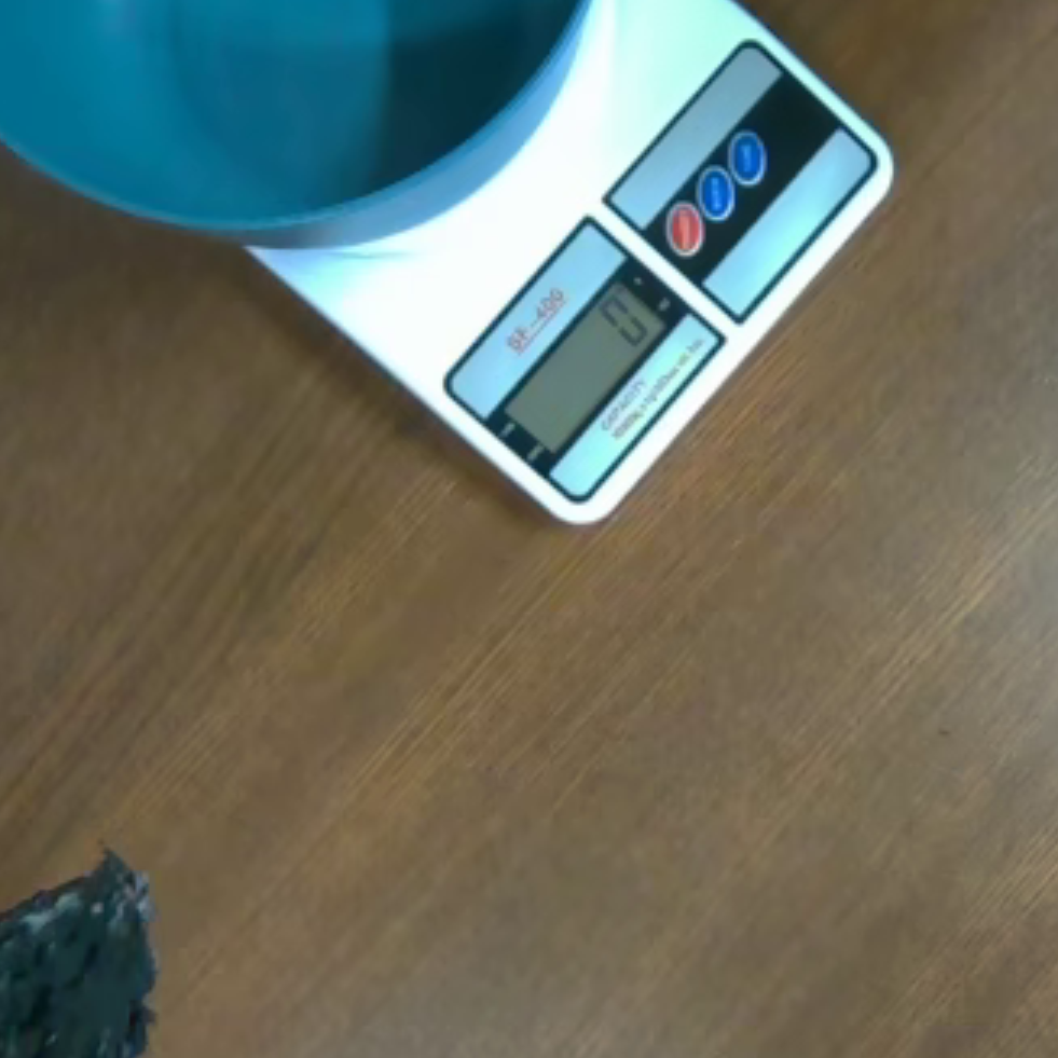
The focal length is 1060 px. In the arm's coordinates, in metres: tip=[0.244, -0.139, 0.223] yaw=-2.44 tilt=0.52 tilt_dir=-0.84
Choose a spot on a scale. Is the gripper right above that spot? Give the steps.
Scale: pixel (564, 312)
Spot straight below the gripper: (666, 734)
Offset right in the picture ≈ -0.031 m
Offset up in the picture ≈ 0.127 m
Picture right, in the arm's axes = (cos(yaw), sin(yaw)) = (cos(-2.44), sin(-2.44)) = (-0.764, -0.645)
Picture up, in the arm's axes = (-sin(yaw), cos(yaw)) = (0.645, -0.764)
Move = offset right × picture right + offset up × picture up = -0.031 × (-0.764, -0.645) + 0.127 × (0.645, -0.764) = (0.106, -0.077) m
New position = tip + move = (0.244, -0.139) + (0.106, -0.077) = (0.350, -0.216) m
Distance to move = √(0.106² + (-0.077)²) = 0.131 m
Lined up (within 0.02 m)? 0.131 ≥ 0.02, so no
